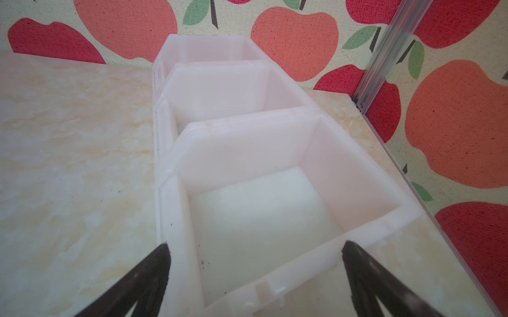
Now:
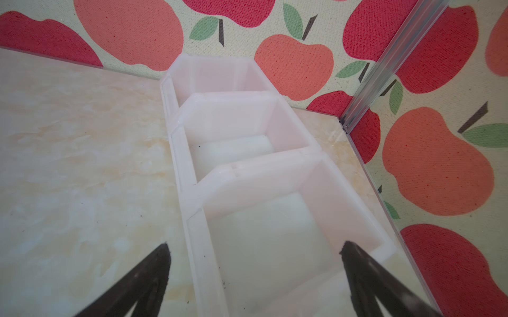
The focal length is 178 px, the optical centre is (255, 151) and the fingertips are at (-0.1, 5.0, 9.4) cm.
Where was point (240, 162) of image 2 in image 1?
[217, 120]
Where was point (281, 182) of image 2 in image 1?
[274, 149]
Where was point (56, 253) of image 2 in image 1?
[23, 227]
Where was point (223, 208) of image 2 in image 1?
[204, 178]
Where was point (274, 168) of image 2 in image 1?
[260, 126]
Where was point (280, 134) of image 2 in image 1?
[277, 106]
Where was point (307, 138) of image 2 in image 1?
[303, 100]
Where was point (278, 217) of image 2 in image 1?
[273, 193]
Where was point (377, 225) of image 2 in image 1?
[394, 187]
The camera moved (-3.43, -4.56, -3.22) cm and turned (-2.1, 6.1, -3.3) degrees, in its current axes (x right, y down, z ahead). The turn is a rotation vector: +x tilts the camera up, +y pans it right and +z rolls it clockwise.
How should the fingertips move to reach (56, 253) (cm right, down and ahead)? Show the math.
Same point in image 1: (23, 227)
Lens distortion: small
Without the rotation = (23, 227) rotated by (2.1, -6.1, 3.3) degrees = (-37, 215)
Shift in x = -37 - 56 = -93 px
Pixels from centre = -37 - 255 = -292 px
Depth = (focal length * move right - pixels from centre * move ahead) / shift = (178 * (-3.43) - (-292) * (-3.22)) / (-93) = (-610.54 - 940.24) / (-93) = -1550.78 / (-93) = 16.7 cm
Right of the camera: about -18.7 cm
Down from the camera: about 9.0 cm
Offset = (right, down, depth) - fingertips = (-18.7, 9.0, 16.7) - (-0.1, 5.0, 9.4) = (-18.6, 4.0, 7.3) cm
Between the fingers? no
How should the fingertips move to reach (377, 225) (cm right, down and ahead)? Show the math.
Same point in image 1: (394, 187)
Lens distortion: small
Without the rotation = (394, 187) rotated by (2.1, -6.1, 3.3) degrees = (363, 185)
Shift in y = 185 - 225 = -40 px
Pixels from centre = 185 - 151 = 34 px
Depth = (focal length * move down - pixels from centre * move ahead) / shift = (178 * (-4.56) - 34 * (-3.22)) / (-40) = (-811.68 - (-109.48)) / (-40) = -702.2 / (-40) = 17.6 cm
Right of the camera: about 12.0 cm
Down from the camera: about 6.9 cm
Offset = (right, down, depth) - fingertips = (12.0, 6.9, 17.6) - (-0.1, 5.0, 9.4) = (12.1, 1.9, 8.2) cm
Between the fingers? no
